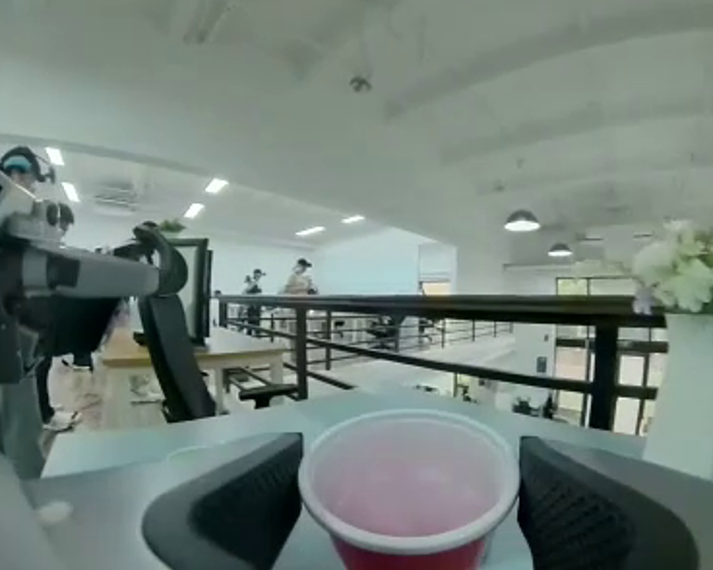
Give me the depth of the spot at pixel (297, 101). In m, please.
3.124 m
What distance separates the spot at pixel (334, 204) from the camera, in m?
3.645 m
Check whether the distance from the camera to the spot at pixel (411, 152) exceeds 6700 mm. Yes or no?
no
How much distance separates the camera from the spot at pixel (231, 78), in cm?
263.6 cm
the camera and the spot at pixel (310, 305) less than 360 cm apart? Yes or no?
yes
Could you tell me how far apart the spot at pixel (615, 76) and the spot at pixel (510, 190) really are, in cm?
289.2 cm
